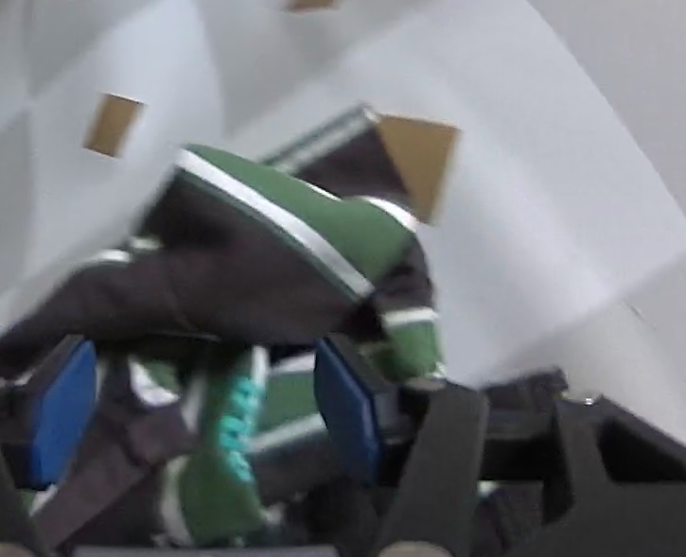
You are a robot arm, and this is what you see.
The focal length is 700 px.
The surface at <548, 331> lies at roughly 24.3 cm from the camera.
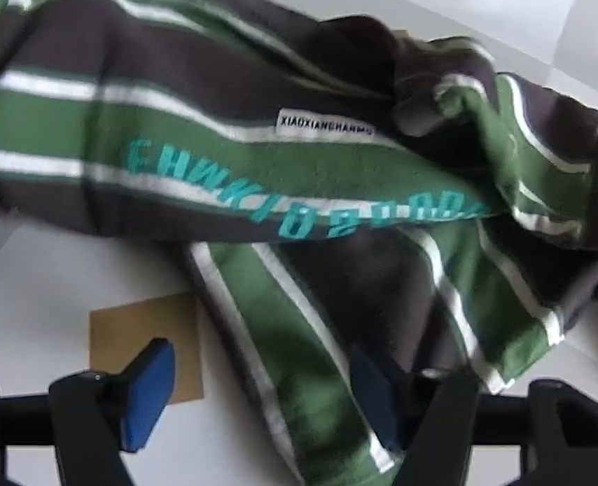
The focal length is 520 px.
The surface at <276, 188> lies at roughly 18.5 cm from the camera.
